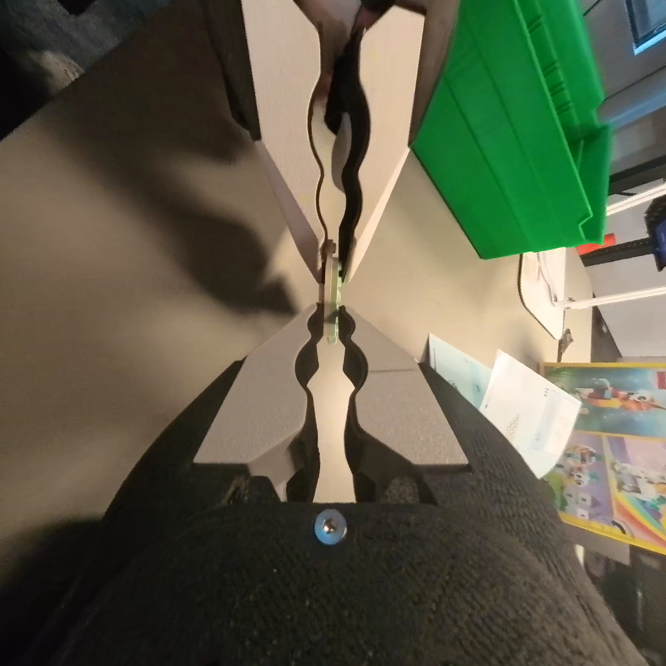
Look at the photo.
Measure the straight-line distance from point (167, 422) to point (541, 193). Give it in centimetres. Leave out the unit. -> 32.0
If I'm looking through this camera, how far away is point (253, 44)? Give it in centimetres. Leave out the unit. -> 9.4
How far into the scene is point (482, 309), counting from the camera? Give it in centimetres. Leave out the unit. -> 32.0
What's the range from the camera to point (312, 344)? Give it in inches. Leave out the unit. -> 4.2
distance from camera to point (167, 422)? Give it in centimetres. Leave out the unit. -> 13.2
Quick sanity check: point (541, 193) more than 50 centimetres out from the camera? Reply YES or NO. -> NO
